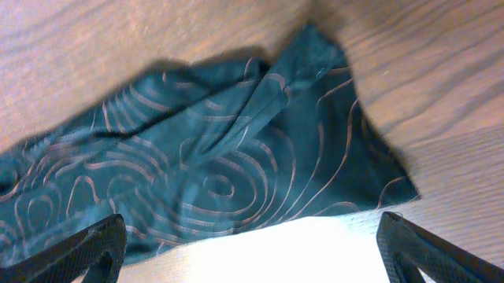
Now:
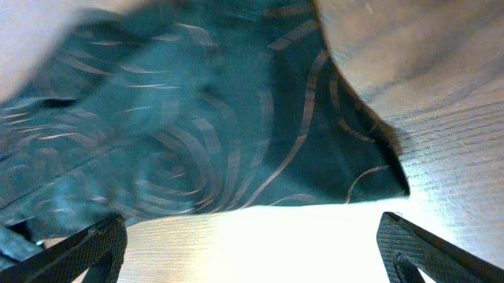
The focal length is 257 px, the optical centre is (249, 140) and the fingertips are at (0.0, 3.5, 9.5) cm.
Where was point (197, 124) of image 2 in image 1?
[257, 149]
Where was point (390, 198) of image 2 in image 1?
[408, 202]
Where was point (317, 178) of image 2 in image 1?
[356, 189]
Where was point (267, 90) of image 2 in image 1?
[320, 124]
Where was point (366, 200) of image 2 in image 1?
[393, 204]
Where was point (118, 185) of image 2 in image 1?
[159, 210]
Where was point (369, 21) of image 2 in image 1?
[385, 81]
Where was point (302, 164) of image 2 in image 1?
[344, 178]
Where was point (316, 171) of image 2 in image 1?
[356, 183]
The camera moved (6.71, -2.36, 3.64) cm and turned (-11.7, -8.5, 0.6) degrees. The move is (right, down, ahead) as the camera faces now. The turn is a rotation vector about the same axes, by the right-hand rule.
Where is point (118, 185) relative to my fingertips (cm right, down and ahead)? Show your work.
Same point in image 1: (159, 210)
Lens distortion: small
With the camera's turn undone = (159, 210) rotated by (11.7, 8.5, -0.6) degrees = (203, 155)
Disparity in x = 203 - 118 = 85 px
Pixels from centre = 203 - 249 = -46 px
Depth = (focal length × move right - pixels from centre × move ahead) / disparity = (257 × 6.71 - (-46) × 3.64) / 85 = (1724.47 - (-167.44)) / 85 = 1891.91 / 85 = 22.3 cm
Right of the camera = (x - centre x) × depth / focal length = (118 - 249) × 22.3 / 257 = -11.4 cm
Down from the camera = (y - centre y) × depth / focal length = (185 - 140) × 22.3 / 257 = 3.9 cm
Offset = (right, down, depth) - fingertips = (-11.4, 3.9, 22.3) - (0.0, 3.5, 9.5) = (-11.4, 0.4, 12.8) cm
Between the fingers? no
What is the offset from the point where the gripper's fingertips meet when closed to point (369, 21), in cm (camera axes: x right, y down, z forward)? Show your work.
Same point in image 1: (385, 81)
Lens distortion: small
With the camera's turn undone = (385, 81) rotated by (11.7, 8.5, -0.6) degrees = (451, 11)
Disparity in x = 451 - 369 = 82 px
Pixels from centre = 451 - 249 = 202 px
Depth = (focal length × move right - pixels from centre × move ahead) / disparity = (257 × 6.71 - 202 × 3.64) / 82 = (1724.47 - 735.28) / 82 = 989.19 / 82 = 12.1 cm
Right of the camera = (x - centre x) × depth / focal length = (369 - 249) × 12.1 / 257 = 5.6 cm
Down from the camera = (y - centre y) × depth / focal length = (21 - 140) × 12.1 / 257 = -5.6 cm
Offset = (right, down, depth) - fingertips = (5.6, -5.6, 12.1) - (0.0, 3.5, 9.5) = (5.6, -9.1, 2.6) cm
Between the fingers? no
